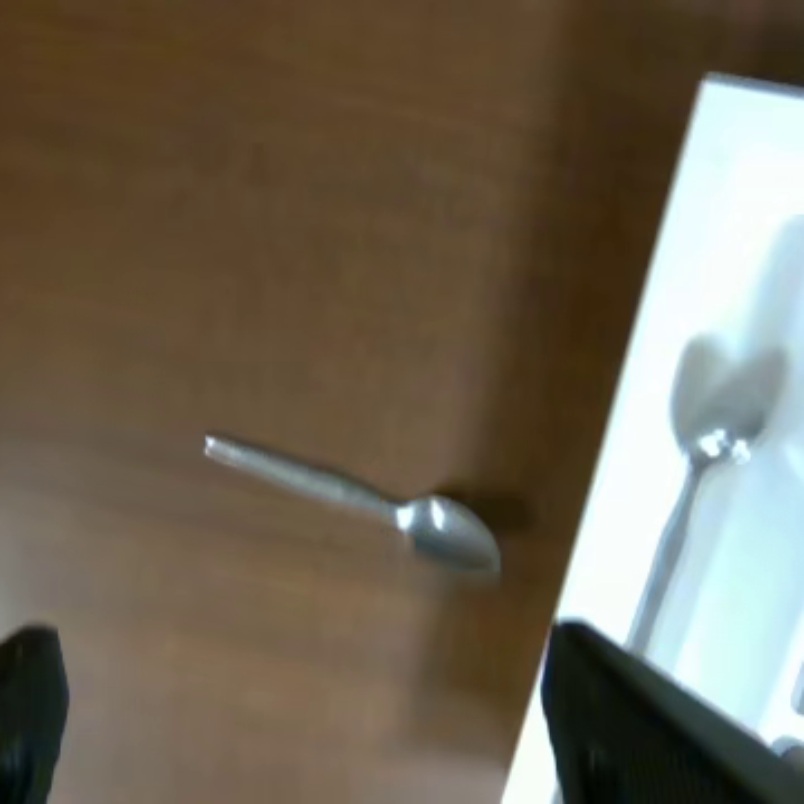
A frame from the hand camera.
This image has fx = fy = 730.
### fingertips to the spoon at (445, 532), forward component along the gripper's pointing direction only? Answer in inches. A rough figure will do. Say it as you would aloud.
Seven inches.

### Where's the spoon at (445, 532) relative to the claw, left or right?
Right.

